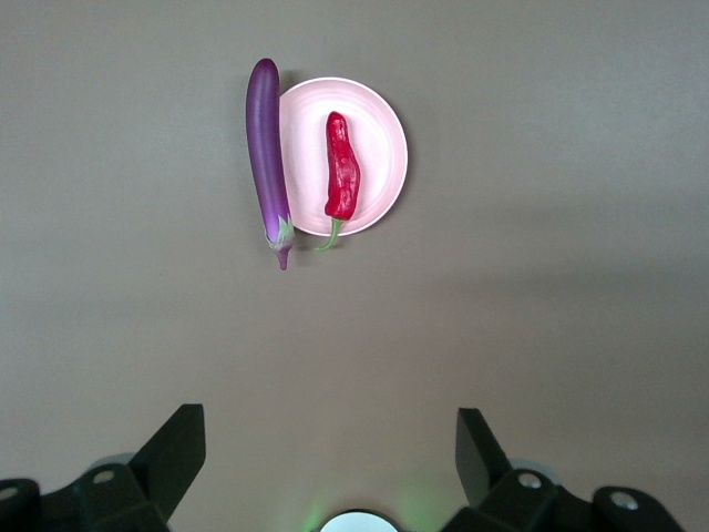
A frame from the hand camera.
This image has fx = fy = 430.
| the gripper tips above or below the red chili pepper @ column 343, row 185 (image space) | below |
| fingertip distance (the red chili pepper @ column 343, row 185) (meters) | 0.421 |
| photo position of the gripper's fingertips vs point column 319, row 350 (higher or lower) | lower |
